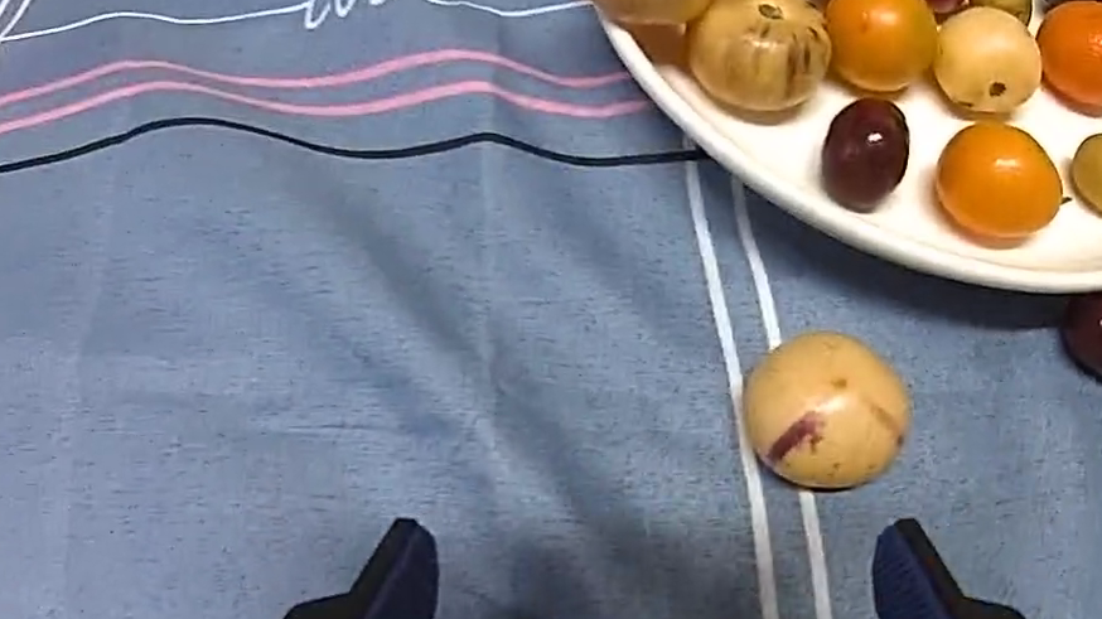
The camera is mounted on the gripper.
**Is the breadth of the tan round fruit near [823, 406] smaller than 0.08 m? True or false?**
True.

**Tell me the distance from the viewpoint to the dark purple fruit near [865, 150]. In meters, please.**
Approximately 0.21 m.

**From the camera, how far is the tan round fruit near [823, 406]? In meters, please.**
The depth is 0.17 m.

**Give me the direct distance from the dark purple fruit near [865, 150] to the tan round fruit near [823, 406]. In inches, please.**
About 3 in apart.

